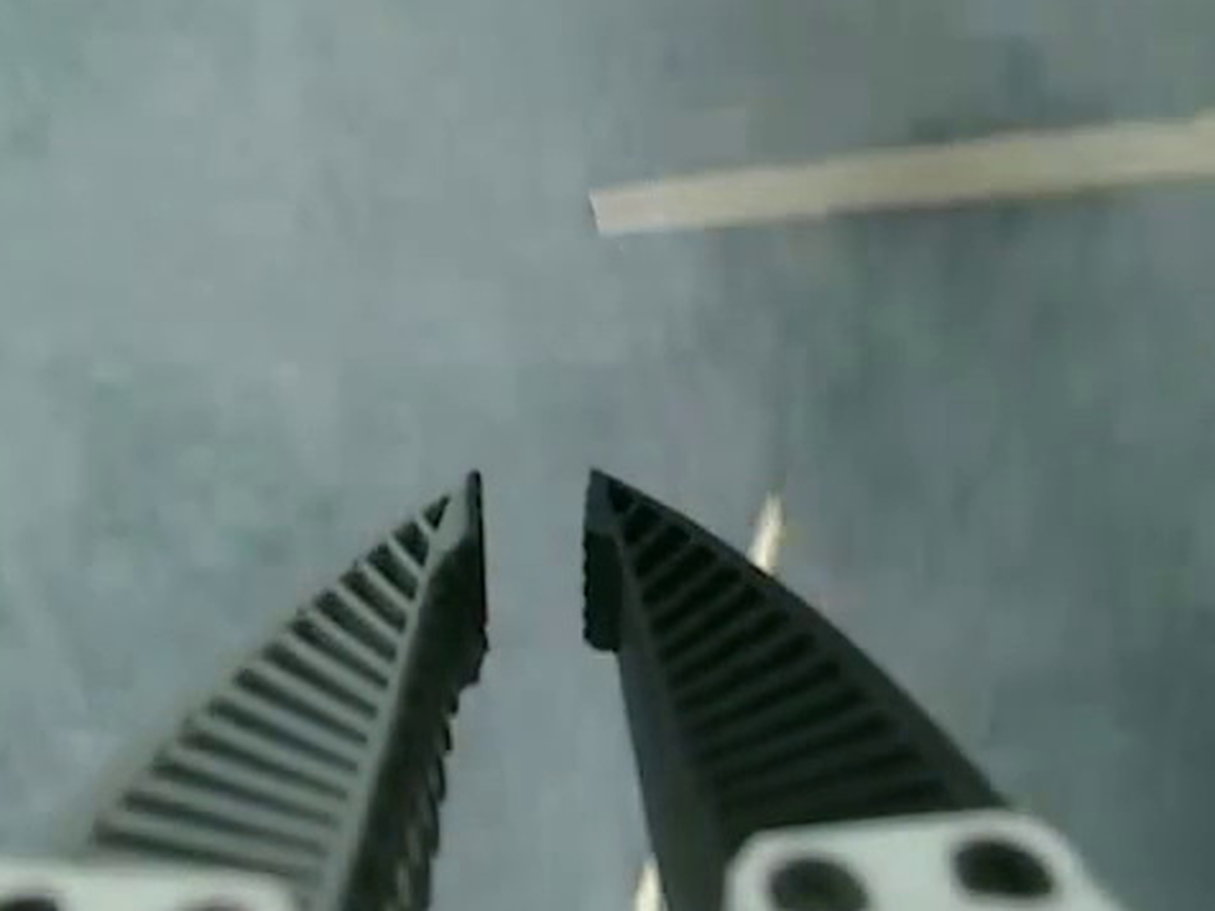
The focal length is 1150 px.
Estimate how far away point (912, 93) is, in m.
0.273
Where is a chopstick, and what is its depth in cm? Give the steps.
Pixel: (991, 172)
Opposite edges: (992, 135), (999, 199)
Size in pixels = √((999 - 992)² + (199 - 135)²) = 64 px
True size ≈ 1.5 cm
Depth = focal length × true size / size in pixels = 1150 × 1.5 / 64 = 27.0 cm
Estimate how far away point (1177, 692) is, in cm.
25.1
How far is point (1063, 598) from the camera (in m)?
0.258
